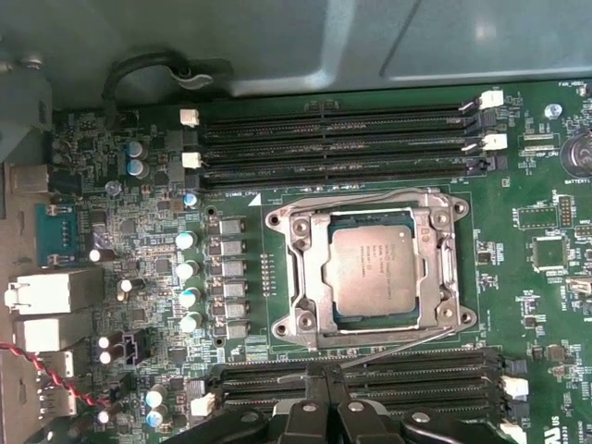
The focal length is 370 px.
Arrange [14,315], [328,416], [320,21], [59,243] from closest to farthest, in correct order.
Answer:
1. [328,416]
2. [320,21]
3. [14,315]
4. [59,243]

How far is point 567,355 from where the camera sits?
0.606 ft

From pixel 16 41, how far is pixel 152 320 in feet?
0.42

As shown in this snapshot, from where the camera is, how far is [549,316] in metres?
0.18

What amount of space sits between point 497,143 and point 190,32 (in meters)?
0.14

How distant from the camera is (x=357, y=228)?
0.584ft

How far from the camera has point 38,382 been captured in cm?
16.8

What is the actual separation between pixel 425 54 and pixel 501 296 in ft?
0.41

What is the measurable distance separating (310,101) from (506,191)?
111 millimetres

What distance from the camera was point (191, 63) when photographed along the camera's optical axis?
158 mm

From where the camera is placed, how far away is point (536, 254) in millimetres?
186

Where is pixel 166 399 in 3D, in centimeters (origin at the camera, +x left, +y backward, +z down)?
(6.6, -18.4, 8.7)

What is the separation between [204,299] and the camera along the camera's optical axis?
0.19m

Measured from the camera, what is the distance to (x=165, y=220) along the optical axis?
187 millimetres

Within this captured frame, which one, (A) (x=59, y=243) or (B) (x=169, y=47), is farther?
(A) (x=59, y=243)

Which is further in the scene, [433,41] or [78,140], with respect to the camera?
[78,140]

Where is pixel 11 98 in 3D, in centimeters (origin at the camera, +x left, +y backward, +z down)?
(10.3, -13.1, -4.6)

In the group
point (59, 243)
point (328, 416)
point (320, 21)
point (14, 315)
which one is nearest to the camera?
point (328, 416)

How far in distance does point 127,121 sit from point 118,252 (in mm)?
67

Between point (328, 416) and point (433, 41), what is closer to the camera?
point (328, 416)

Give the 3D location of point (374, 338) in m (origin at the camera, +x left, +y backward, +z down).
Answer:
(-0.039, -0.183, 0.056)

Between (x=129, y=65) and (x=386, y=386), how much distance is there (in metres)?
0.18

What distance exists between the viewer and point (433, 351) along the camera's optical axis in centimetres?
18.3
